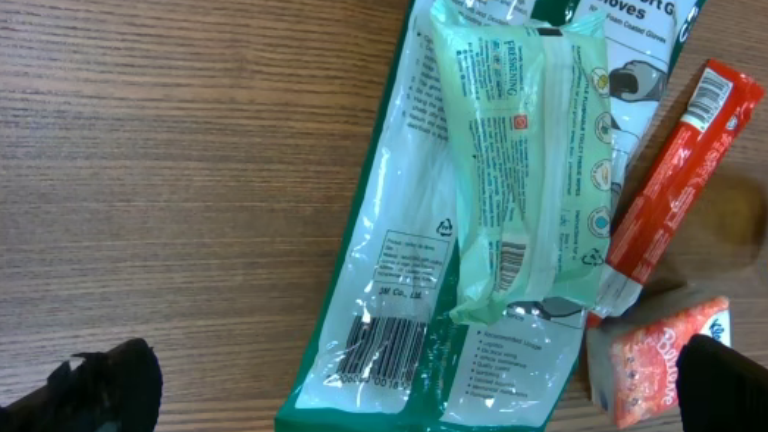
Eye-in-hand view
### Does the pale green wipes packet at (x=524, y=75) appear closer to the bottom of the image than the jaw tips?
No.

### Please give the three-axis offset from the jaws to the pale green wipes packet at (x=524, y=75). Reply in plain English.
In the end effector's own frame, reaching the pale green wipes packet at (x=524, y=75) takes a move of 3.6 cm to the right, 3.4 cm up and 11.0 cm forward.

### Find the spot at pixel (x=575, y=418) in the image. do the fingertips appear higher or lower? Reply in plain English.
In the image, the fingertips appear higher than the spot at pixel (x=575, y=418).

